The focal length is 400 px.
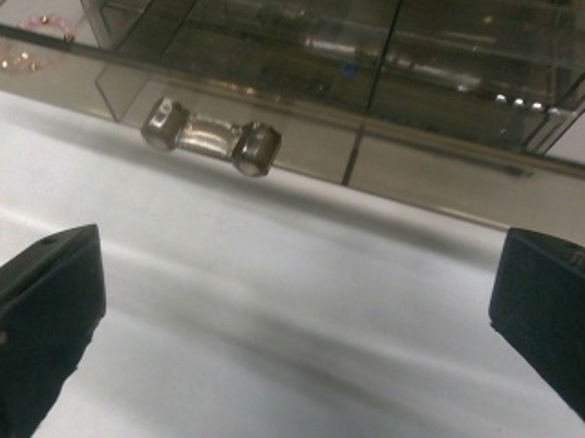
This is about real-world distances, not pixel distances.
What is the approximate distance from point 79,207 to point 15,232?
0.097 feet

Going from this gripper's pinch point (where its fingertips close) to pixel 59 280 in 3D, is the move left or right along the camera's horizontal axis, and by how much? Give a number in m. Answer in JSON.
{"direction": "left", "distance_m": 0.039}

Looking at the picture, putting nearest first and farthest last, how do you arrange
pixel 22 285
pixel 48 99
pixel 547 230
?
pixel 22 285 → pixel 547 230 → pixel 48 99

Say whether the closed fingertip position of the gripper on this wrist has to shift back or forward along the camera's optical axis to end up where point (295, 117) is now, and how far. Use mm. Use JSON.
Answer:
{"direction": "back", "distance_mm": 21}

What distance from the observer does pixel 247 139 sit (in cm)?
9.7

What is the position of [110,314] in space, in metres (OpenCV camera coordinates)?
(-0.073, 0.039, 0.153)

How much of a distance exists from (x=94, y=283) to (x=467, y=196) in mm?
88

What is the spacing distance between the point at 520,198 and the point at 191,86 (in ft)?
0.258

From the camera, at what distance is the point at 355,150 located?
97mm

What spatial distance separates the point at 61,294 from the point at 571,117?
19.2 centimetres

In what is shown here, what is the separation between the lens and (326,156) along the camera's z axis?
10.2 centimetres

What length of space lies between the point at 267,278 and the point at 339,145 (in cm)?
8.4

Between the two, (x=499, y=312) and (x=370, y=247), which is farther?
(x=370, y=247)

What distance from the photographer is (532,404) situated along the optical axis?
150 millimetres

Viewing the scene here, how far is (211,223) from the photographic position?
0.176m

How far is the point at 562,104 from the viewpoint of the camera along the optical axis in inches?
6.58

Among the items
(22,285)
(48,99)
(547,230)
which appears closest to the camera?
(22,285)

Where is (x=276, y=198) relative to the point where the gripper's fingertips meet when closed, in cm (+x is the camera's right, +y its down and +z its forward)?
(-0.6, -1.6, 7.2)

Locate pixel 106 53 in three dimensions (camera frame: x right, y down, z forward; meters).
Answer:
(-0.045, -0.041, 0.093)

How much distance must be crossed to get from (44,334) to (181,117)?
6.1cm

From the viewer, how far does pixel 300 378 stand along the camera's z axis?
0.147 meters

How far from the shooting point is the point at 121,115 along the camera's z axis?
0.116m

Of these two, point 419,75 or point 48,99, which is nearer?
point 48,99

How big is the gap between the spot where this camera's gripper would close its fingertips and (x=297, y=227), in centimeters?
6.6

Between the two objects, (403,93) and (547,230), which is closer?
(547,230)

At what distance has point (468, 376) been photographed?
153mm

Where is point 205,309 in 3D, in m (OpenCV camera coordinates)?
(-0.035, 0.036, 0.157)
